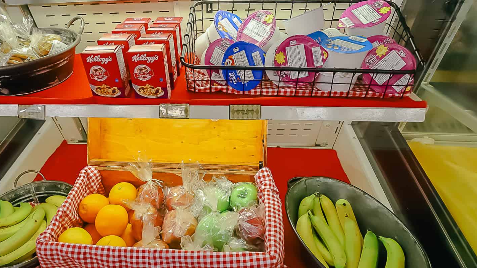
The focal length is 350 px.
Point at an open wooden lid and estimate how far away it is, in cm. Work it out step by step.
Location: (178, 143)
Endpoints: (87, 140), (266, 145)
Size in the image = sqrt((266 - 87)^2 + (145 - 140)^2) = 179 px
Real size: about 36.8 cm
Distance from the camera = focal length * real size / size in the image = 350 * 36.8 / 179 = 72.0 cm
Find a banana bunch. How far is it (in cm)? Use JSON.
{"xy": [348, 246], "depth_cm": 57.8}
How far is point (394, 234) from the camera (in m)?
0.576
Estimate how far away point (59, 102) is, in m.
0.504
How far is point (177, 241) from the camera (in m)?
0.587
